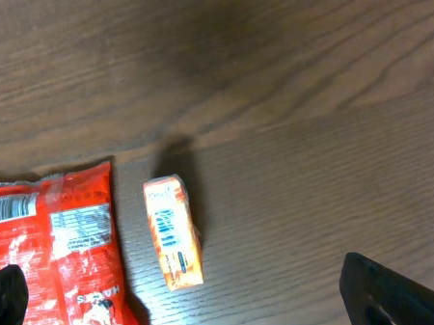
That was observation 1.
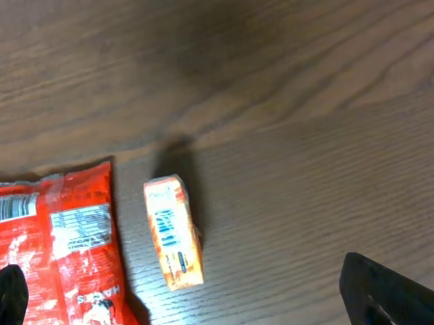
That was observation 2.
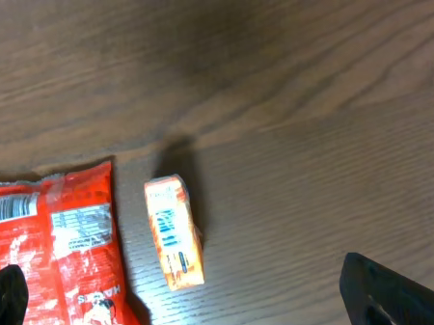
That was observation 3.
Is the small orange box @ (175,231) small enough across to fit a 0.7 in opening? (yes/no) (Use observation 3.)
no
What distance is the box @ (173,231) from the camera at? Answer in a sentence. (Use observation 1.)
The box @ (173,231) sits 8.2 in from the camera.
